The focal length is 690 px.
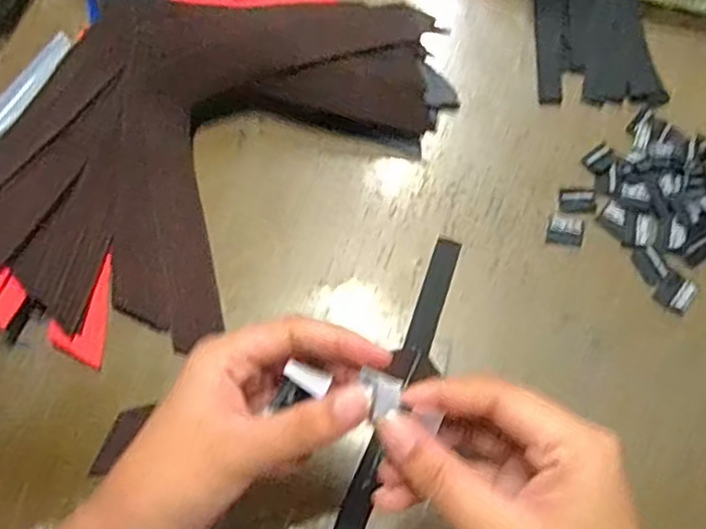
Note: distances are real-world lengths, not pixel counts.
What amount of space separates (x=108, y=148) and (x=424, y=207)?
0.214m

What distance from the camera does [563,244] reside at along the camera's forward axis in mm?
460

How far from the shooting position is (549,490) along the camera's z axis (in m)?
0.241

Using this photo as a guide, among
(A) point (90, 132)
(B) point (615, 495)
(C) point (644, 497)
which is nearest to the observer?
(B) point (615, 495)

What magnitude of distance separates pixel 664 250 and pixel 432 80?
0.194m

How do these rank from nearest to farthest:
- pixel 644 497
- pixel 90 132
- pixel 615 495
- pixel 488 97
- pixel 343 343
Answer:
pixel 615 495, pixel 343 343, pixel 644 497, pixel 90 132, pixel 488 97

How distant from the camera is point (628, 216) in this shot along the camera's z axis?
0.463m

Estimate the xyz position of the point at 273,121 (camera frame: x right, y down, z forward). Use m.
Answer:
(-0.058, -0.105, 0.498)

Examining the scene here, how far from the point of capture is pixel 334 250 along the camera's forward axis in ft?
1.506

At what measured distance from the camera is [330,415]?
262 millimetres

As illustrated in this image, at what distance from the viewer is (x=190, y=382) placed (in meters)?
0.284

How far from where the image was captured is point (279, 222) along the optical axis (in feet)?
1.529

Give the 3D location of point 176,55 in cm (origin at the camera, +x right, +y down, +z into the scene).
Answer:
(-11.7, -14.0, 45.1)

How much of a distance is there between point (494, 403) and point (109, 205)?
0.303 m

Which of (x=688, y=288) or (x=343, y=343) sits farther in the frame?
(x=688, y=288)

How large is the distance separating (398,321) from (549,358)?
0.315ft

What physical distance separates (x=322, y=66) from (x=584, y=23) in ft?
0.660

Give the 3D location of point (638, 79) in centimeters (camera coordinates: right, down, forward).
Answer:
(20.9, -13.7, 50.4)

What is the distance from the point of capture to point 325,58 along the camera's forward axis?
471mm

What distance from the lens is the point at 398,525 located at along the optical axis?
38.7cm

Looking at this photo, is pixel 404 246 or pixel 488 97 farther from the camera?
pixel 488 97

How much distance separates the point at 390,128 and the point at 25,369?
0.287m

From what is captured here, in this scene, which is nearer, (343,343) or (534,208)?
(343,343)
